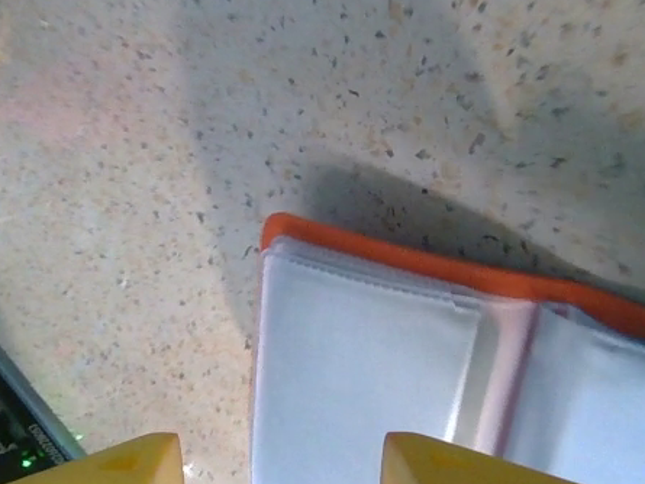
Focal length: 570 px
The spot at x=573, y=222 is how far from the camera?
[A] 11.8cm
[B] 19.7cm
A
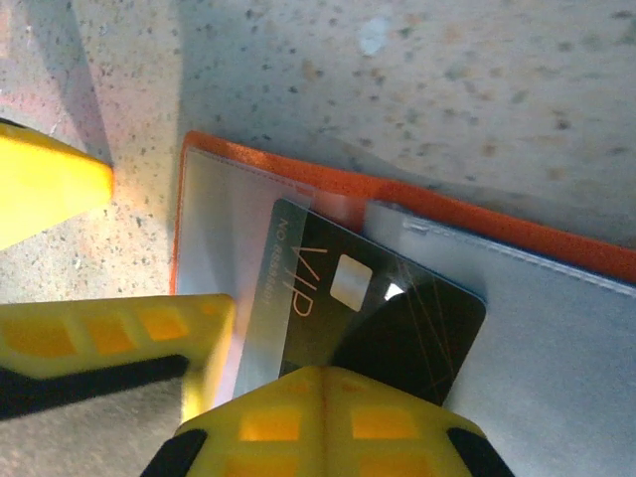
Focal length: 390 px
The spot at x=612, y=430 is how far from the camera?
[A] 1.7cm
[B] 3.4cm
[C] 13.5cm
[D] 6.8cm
D
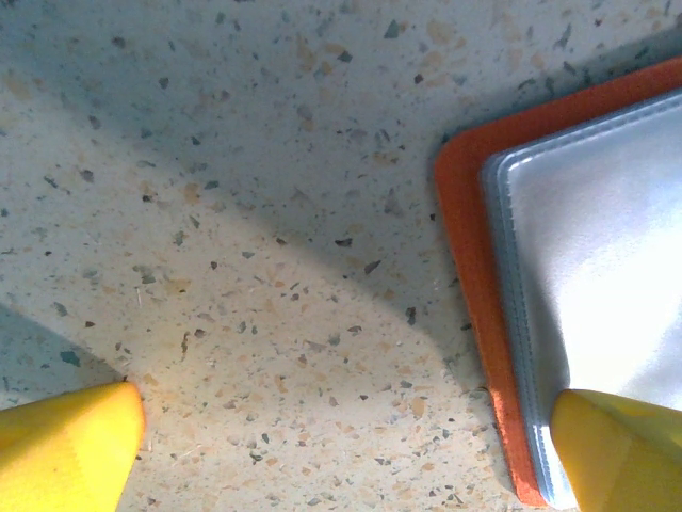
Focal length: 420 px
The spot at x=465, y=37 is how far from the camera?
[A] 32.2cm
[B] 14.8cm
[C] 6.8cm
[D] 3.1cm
C
